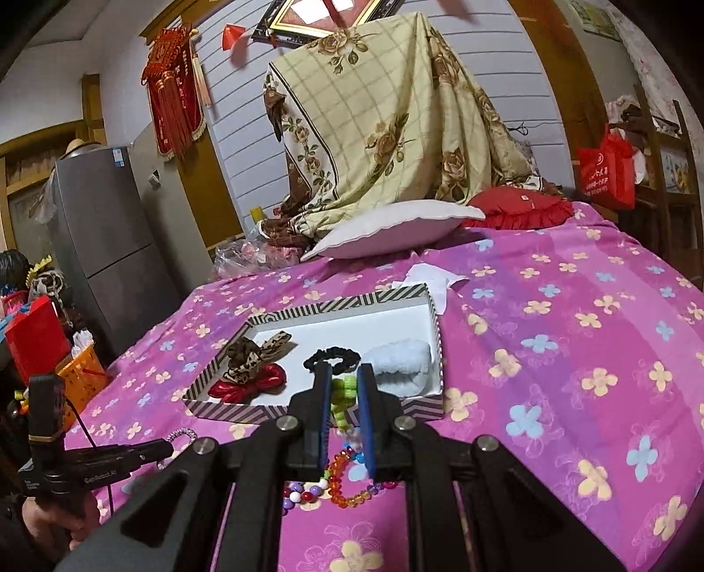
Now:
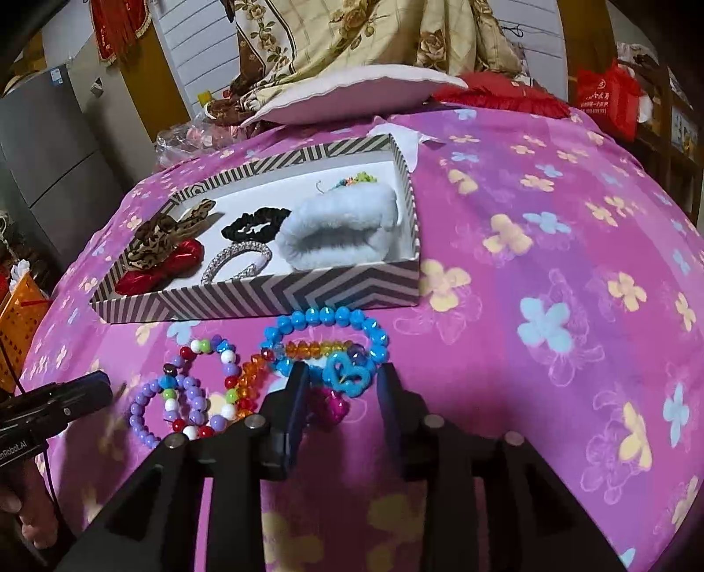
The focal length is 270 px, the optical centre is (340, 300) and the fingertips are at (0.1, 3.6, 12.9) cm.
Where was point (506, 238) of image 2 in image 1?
[504, 366]
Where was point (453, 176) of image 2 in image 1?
[471, 319]
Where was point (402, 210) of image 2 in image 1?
[434, 356]
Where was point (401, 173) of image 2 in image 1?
[433, 320]
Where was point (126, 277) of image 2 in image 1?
[218, 385]
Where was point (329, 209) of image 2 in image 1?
[388, 362]
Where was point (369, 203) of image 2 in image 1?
[412, 357]
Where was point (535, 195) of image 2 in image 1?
[534, 320]
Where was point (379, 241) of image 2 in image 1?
[419, 381]
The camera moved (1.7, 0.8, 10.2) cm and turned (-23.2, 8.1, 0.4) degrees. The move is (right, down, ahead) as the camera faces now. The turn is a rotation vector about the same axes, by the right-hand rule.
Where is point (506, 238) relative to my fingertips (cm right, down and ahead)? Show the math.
In image 1: (504, 366)
Lens distortion: too large to triangulate
Estimated depth ≈ 15.7 cm
Right of the camera ≈ 11.5 cm
Down from the camera ≈ -4.3 cm
From the fingertips = (right, down, depth) − fingertips = (11.5, -4.3, 15.7) − (0.1, 3.6, 12.9) = (11.4, -7.9, 2.8) cm
Between the fingers? no
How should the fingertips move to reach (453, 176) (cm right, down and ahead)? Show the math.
In image 1: (471, 319)
Lens distortion: too large to triangulate
Estimated depth ≈ 21.0 cm
Right of the camera ≈ 10.3 cm
Down from the camera ≈ -11.3 cm
From the fingertips = (right, down, depth) − fingertips = (10.3, -11.3, 21.0) − (0.1, 3.6, 12.9) = (10.2, -14.9, 8.1) cm
Between the fingers? no
